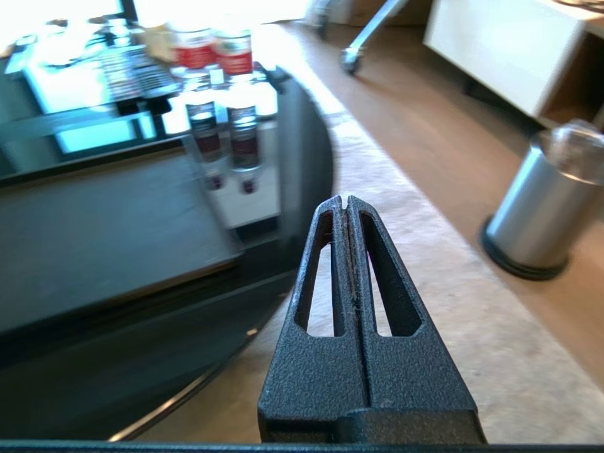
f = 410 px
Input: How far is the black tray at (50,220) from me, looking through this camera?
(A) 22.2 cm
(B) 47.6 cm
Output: (B)
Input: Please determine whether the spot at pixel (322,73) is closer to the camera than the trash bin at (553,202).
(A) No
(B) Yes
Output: (A)
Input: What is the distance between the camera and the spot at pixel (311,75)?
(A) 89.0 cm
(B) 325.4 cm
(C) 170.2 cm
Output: (C)
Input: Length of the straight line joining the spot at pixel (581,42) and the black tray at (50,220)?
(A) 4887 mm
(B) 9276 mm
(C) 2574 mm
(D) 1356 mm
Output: (D)
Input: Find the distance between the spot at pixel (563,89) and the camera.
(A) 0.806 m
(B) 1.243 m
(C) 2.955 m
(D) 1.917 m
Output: (B)
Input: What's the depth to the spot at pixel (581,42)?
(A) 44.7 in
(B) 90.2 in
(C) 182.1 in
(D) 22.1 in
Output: (A)
